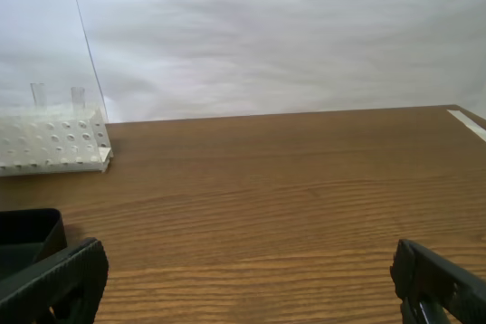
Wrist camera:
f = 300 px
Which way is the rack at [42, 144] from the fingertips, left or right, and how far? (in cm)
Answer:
31.9 to the left
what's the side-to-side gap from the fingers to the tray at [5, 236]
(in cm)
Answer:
27.6 to the left
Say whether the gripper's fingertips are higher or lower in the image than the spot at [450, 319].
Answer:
higher
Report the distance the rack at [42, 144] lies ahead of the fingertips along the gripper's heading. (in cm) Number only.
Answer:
28.2
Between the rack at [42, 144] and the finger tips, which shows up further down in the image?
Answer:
the finger tips
